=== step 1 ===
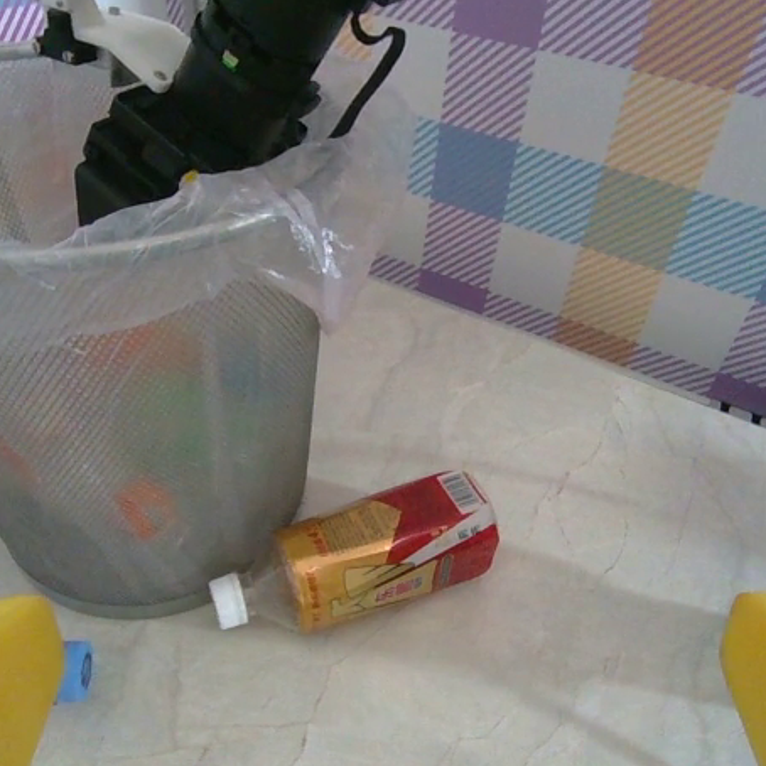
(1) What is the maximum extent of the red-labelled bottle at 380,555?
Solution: 180 millimetres.
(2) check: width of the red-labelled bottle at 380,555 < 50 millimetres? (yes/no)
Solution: No.
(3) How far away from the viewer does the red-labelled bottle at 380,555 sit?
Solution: 400 millimetres.
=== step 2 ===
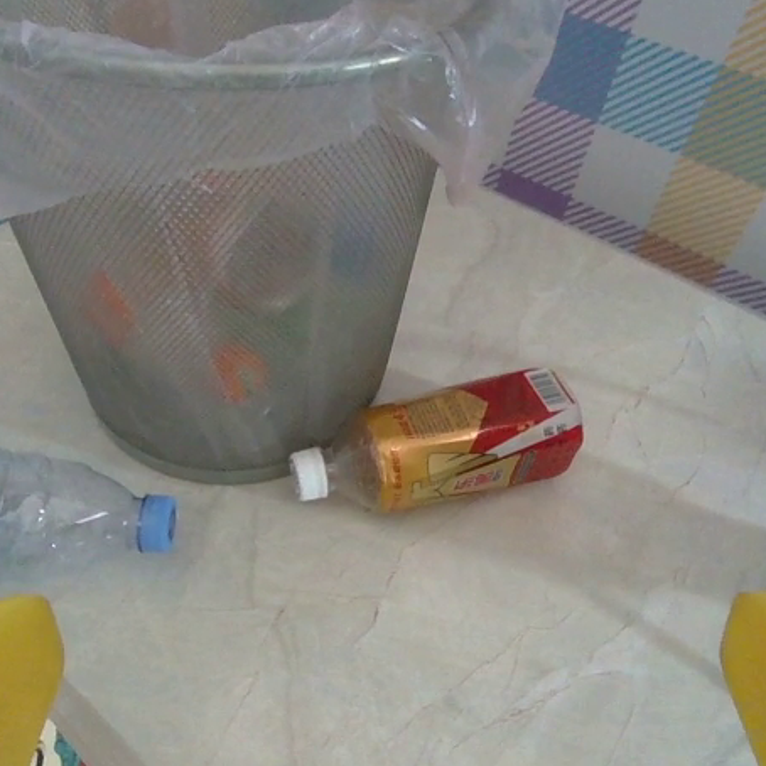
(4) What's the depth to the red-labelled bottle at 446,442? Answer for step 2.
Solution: 392 millimetres.
